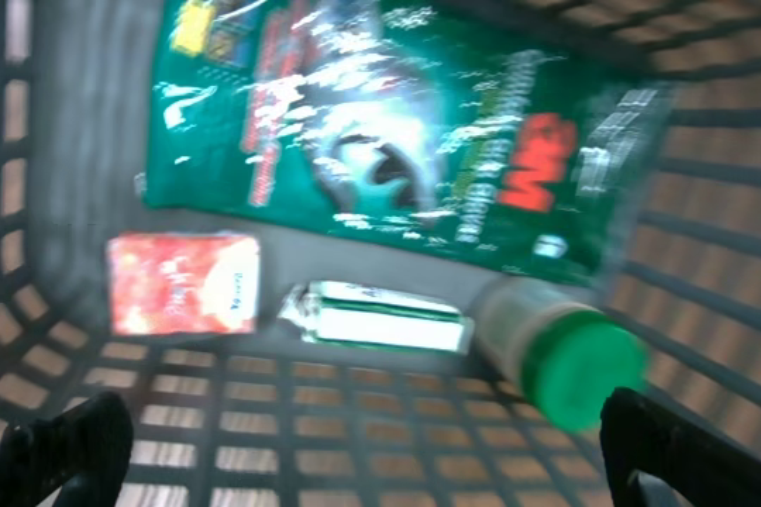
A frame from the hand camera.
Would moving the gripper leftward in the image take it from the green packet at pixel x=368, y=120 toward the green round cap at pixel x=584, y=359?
no
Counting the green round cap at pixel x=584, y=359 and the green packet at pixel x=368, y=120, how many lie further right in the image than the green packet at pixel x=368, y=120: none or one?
one
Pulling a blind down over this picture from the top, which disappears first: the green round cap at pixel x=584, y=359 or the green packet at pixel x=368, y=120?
the green packet
